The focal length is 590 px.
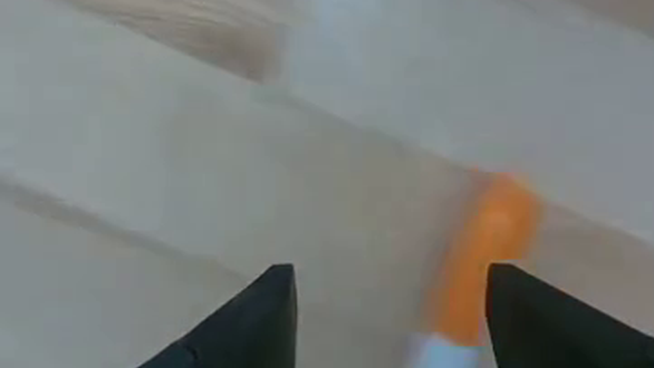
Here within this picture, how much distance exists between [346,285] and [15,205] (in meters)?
0.084

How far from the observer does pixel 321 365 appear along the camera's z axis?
0.143 m

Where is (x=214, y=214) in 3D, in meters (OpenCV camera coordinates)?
(-0.027, 0.007, 0.143)

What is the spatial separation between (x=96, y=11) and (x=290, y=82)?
0.050m

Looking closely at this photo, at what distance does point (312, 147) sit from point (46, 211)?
2.67 inches

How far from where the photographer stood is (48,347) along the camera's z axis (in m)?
0.147

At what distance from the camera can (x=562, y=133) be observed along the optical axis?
0.136 meters

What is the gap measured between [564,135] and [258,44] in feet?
0.247

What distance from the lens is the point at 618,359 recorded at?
6.8 cm

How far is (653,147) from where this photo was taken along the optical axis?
5.32 inches

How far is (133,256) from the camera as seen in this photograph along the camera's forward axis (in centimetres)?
14.5

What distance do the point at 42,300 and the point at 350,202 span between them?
0.080 m

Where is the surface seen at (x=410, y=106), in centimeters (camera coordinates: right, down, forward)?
(2.0, -1.8, 13.9)

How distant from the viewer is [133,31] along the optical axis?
0.467ft

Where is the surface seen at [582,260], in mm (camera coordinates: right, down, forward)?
(60, 18, 137)

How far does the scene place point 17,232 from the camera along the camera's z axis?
0.480ft

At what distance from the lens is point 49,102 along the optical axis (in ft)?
0.474
